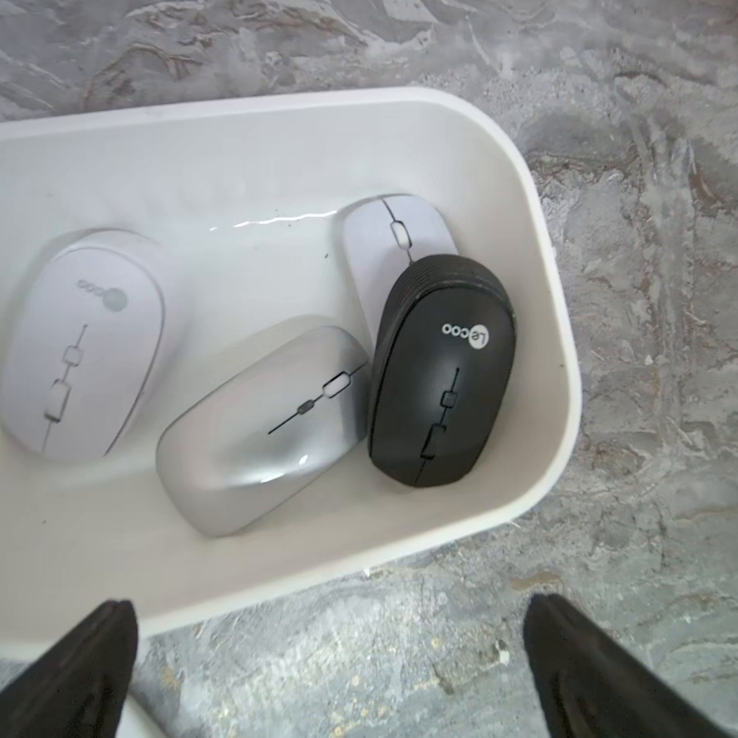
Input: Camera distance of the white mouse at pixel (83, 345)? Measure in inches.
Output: 6.8
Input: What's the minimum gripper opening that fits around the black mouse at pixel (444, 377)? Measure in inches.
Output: 2.2
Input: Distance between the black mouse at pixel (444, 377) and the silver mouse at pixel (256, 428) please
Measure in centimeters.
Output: 9.0
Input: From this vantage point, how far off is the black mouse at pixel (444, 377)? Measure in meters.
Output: 0.165
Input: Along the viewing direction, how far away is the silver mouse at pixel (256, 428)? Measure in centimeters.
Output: 19.8
